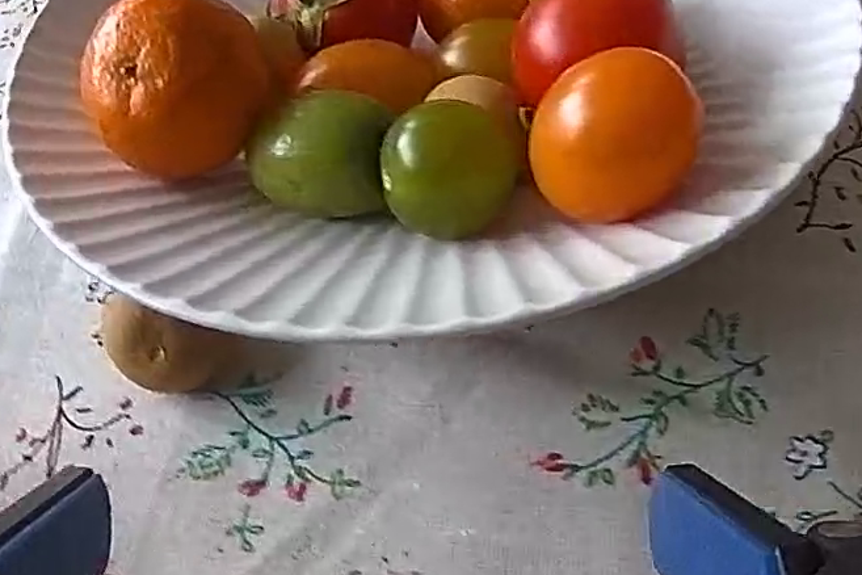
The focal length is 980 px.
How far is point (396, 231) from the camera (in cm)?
20.7
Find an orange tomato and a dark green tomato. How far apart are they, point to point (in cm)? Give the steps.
Orange tomato: pixel (617, 127), depth ≈ 17.2 cm
Dark green tomato: pixel (318, 151), depth ≈ 19.9 cm
Difference across the image ≈ 5.5 cm
Depth difference = 19.9 - 17.2 = 2.7 cm
Total distance = sqrt(difference across the image^2 + depth difference^2) = sqrt(5.5^2 + 2.7^2) = 6.1 cm
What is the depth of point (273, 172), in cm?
20.4
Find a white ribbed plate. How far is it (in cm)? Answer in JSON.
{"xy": [769, 3], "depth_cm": 22.0}
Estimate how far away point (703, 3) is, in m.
0.235
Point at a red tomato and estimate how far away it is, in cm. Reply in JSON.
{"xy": [595, 9], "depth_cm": 19.6}
